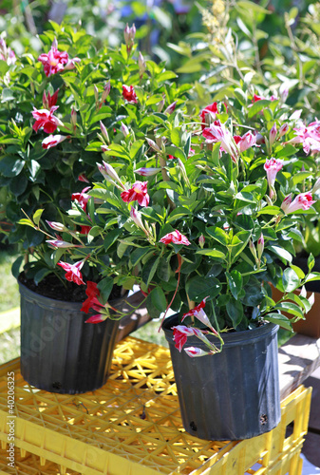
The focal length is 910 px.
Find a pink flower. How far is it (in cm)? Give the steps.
Location: (272, 171)
Edge pixels: (270, 197), (273, 159)
Size in the image = √((273 - 270)² + (197 - 159)²) = 38 px
Physical size ≈ 7.2 cm
Depth = focal length · physical size / size in the image = 910 · 7.2 / 38 = 172.4 cm
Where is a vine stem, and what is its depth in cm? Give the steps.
Location: (178, 283)
Edge pixels: (158, 332), (180, 256)
Size in the image = √((180 - 158)² + (332 - 256)²) = 79 px
Physical size ≈ 15.4 cm
Depth = focal length · physical size / size in the image = 910 · 15.4 / 79 = 177.4 cm
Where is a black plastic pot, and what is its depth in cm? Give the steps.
Location: (229, 384)
Edge pixels: (213, 439), (245, 331)
Size in the image = √((245 - 213)² + (439 - 331)²) = 113 px
Physical size ≈ 22.7 cm
Depth = focal length · physical size / size in the image = 910 · 22.7 / 113 = 182.8 cm
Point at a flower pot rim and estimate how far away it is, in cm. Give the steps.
Location: (225, 335)
Edge pixels: (164, 332), (275, 332)
Size in the image = 275 - 164 = 111 px
Physical size ≈ 22.0 cm
Depth = focal length · physical size / size in the image = 910 · 22.0 / 111 = 180.4 cm
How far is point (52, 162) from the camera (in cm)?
209.4
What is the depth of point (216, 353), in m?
1.800
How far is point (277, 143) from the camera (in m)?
1.916
